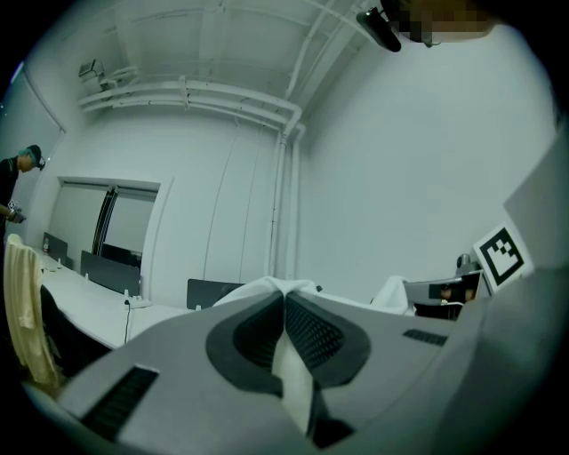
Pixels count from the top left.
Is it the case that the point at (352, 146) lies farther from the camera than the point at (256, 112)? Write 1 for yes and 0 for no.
0

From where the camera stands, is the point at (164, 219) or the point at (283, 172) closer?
the point at (164, 219)

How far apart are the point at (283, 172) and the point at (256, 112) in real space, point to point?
782 mm

